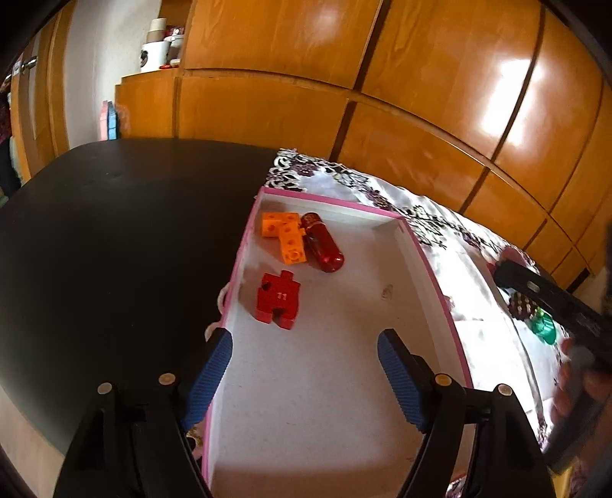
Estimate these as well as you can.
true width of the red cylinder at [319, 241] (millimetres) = 24
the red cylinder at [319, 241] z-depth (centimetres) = 22.6
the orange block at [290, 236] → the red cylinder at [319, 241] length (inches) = 1.2
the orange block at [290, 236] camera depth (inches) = 8.6
